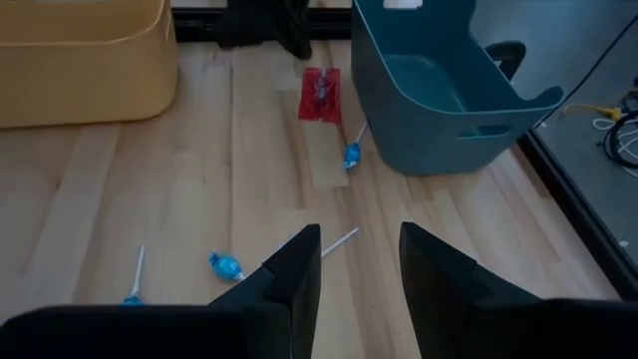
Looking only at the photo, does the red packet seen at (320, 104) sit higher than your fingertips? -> Yes
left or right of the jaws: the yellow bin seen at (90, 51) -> Left
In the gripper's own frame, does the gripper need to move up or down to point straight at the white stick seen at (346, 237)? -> Down
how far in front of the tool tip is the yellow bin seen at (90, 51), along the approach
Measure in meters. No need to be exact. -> Around 0.24 meters
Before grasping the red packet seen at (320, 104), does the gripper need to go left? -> Yes
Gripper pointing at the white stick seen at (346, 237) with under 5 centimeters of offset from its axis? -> No
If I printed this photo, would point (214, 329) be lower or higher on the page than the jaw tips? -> Lower
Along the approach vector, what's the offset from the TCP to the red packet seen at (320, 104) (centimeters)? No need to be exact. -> Around 37 centimeters
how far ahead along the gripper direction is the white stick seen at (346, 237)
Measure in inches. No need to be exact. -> Around 8 inches
